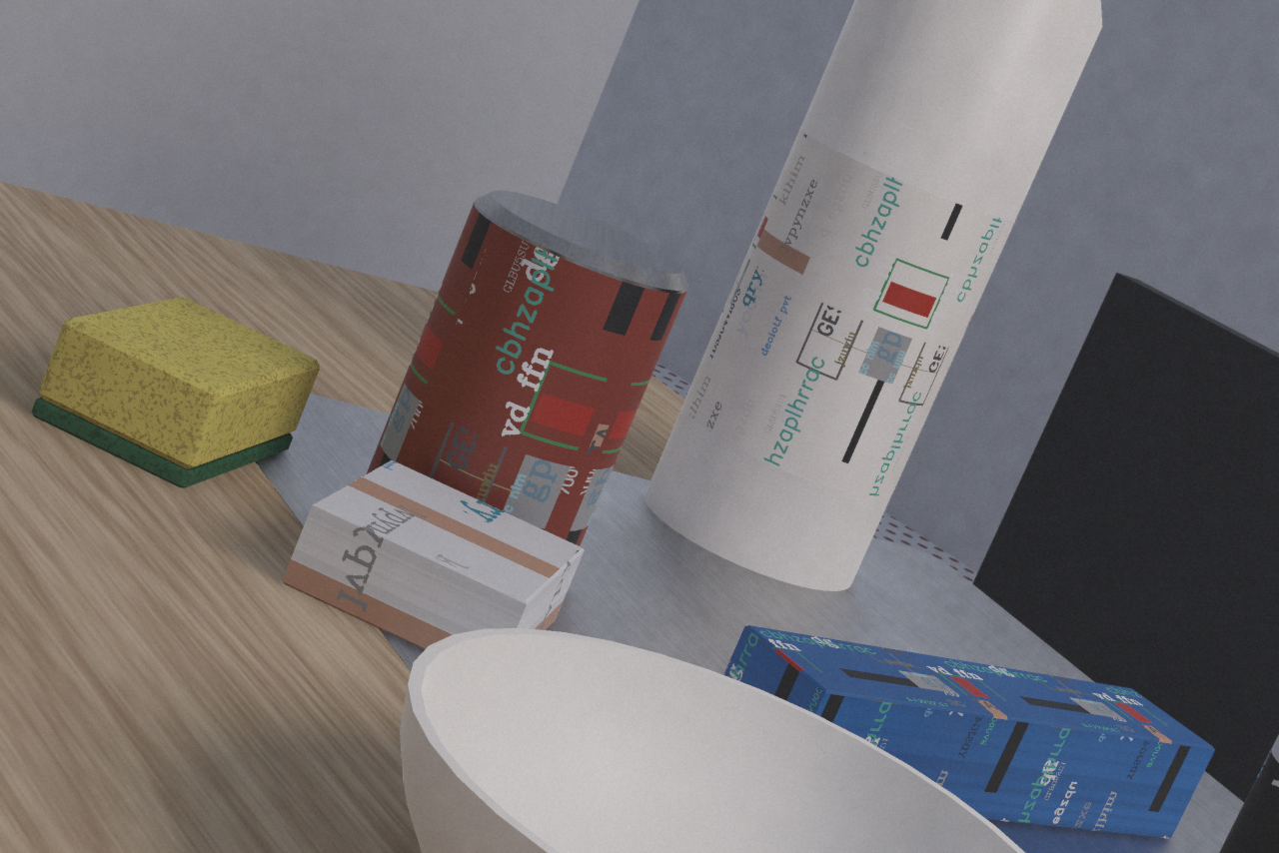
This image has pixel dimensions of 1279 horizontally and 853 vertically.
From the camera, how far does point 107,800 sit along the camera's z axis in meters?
0.519

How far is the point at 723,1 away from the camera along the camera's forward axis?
19.104 ft

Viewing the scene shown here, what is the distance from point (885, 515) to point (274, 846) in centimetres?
474.3

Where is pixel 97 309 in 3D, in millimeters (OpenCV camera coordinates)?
(-199, -43, 885)

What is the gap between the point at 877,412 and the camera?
892mm

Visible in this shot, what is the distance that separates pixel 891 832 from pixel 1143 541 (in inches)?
32.08

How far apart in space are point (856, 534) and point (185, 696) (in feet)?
1.248

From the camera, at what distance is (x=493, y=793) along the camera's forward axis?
558 millimetres

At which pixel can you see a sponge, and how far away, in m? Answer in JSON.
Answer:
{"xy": [175, 389], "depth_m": 0.726}

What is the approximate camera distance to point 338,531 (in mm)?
682

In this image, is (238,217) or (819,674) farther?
(238,217)

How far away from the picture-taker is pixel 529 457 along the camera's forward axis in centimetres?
75.5

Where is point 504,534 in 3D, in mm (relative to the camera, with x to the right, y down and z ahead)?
(-41, 33, 725)

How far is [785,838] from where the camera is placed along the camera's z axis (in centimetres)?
58.9

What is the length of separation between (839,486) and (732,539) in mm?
44

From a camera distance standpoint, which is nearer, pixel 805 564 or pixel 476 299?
pixel 476 299

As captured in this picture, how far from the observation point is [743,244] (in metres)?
5.671

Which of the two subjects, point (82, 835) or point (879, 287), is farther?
point (879, 287)
